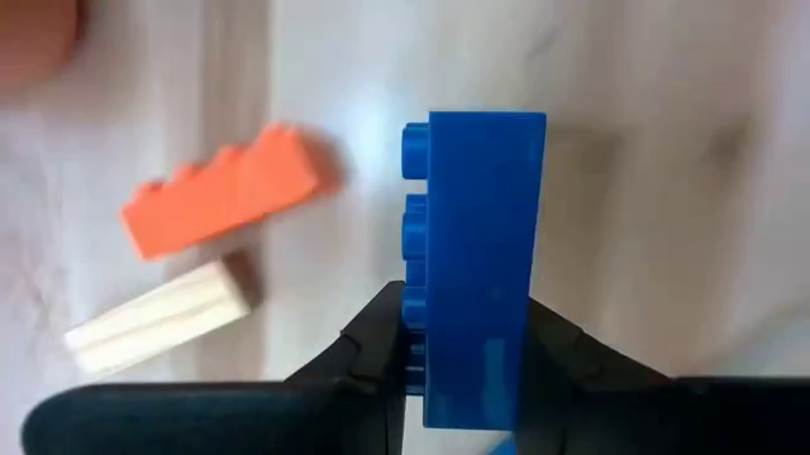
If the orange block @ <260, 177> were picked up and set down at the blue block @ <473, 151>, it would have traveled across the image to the right.
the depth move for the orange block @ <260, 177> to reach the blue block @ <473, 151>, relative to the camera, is closer
